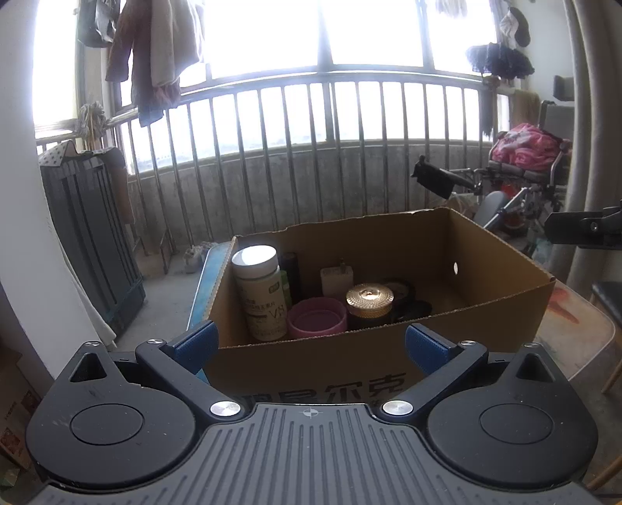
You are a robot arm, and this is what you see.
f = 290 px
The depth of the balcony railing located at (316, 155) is 1694 mm.
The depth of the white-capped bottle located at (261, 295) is 411 mm.
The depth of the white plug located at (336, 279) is 483 mm.
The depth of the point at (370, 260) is 511 mm.
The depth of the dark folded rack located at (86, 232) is 836 mm.
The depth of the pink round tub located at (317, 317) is 449 mm.
